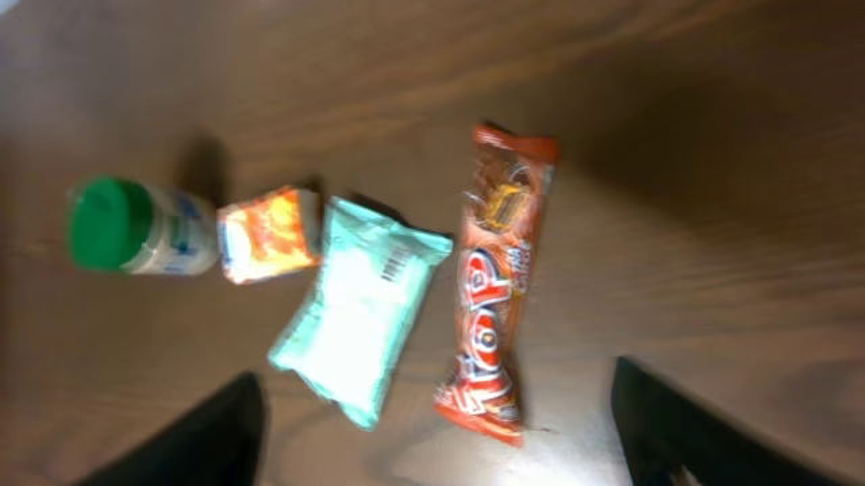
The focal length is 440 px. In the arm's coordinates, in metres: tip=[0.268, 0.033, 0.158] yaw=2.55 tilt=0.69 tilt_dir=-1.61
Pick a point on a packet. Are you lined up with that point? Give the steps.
Packet: at (341, 342)
Going straight down, the gripper lands at: (548, 343)
Gap right in the image ≈ -0.119 m
Gap up in the image ≈ -0.002 m
Image right, in the arm's axes = (cos(yaw), sin(yaw)) = (cos(2.55), sin(2.55)) = (-0.830, 0.558)
Image up, in the arm's axes = (-sin(yaw), cos(yaw)) = (-0.558, -0.830)
Move = gap right × image right + gap up × image up = -0.119 × (-0.830, 0.558) + (-0.002) × (-0.558, -0.830) = (0.100, -0.065) m
Goal = tip + move = (0.268, 0.033) + (0.100, -0.065) = (0.368, -0.032) m
Length of the move = √(0.100² + (-0.065)²) = 0.119 m
Lined up (within 0.02 m)? 0.119 ≥ 0.02, so no
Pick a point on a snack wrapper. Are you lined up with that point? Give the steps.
Snack wrapper: at (518, 159)
Going straight down, the gripper lands at: (548, 343)
Gap right in the image ≈ -0.012 m
Gap up in the image ≈ 0.105 m
Image right, in the arm's axes = (cos(yaw), sin(yaw)) = (cos(2.55), sin(2.55)) = (-0.830, 0.558)
Image up, in the arm's axes = (-sin(yaw), cos(yaw)) = (-0.558, -0.830)
Move = gap right × image right + gap up × image up = -0.012 × (-0.830, 0.558) + 0.105 × (-0.558, -0.830) = (-0.049, -0.094) m
Goal = tip + move = (0.268, 0.033) + (-0.049, -0.094) = (0.219, -0.061) m
Length of the move = √((-0.049)² + (-0.094)²) = 0.106 m
Lined up (within 0.02 m)? 0.106 ≥ 0.02, so no
